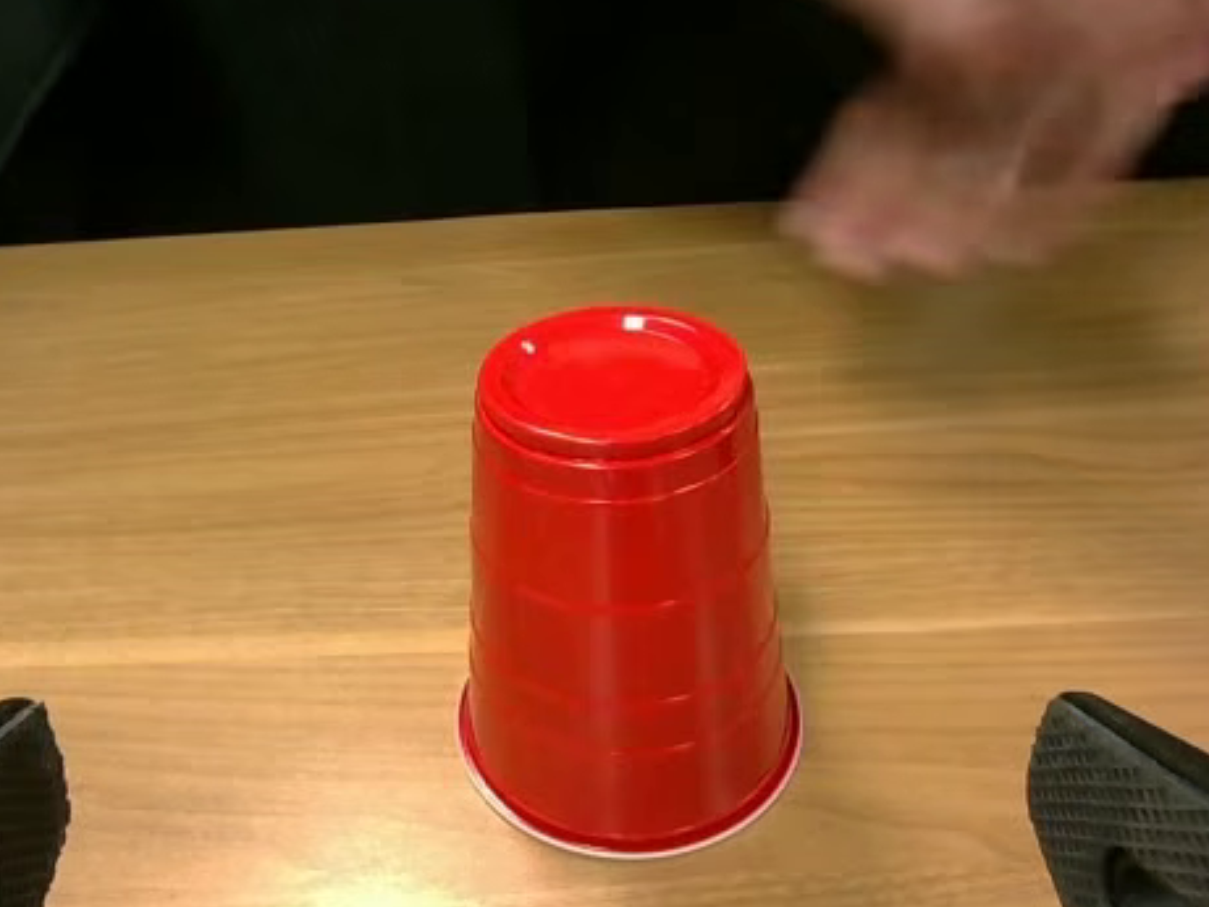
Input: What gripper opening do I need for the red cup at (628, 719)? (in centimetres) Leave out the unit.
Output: 7
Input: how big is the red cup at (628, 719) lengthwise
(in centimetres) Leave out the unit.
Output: 13
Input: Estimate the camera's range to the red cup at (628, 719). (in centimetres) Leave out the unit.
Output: 23
